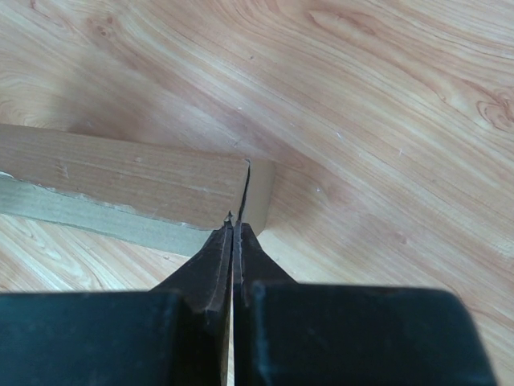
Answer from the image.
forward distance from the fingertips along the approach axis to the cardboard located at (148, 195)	11 mm
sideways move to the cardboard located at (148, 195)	29 mm left
